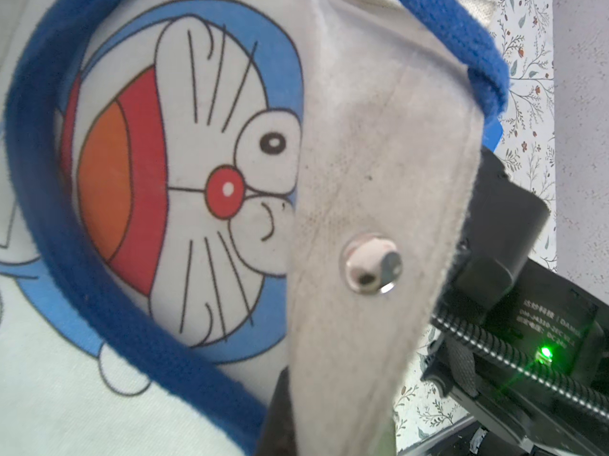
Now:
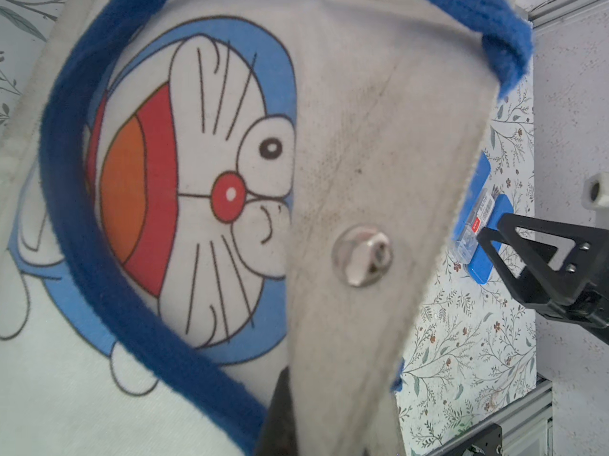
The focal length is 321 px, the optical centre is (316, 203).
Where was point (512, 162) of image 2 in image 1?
[528, 123]
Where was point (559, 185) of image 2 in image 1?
[583, 146]
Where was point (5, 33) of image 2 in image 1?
out of view
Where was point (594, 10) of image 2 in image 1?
out of view
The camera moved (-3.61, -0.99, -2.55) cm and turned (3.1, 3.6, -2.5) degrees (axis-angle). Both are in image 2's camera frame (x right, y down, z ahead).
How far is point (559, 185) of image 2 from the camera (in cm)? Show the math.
Match in image 1: (583, 146)
Lens distortion: small
Corrected for the turn = (583, 146) rotated by (-3.1, -3.6, 2.5) degrees = (551, 177)
Parallax in x = 551 - 559 = -8 px, too small to triangulate
Estimated depth ≈ 68.3 cm
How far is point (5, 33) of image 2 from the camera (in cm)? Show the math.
Match in image 1: out of view, so can't triangulate
Estimated depth ≈ 23.7 cm
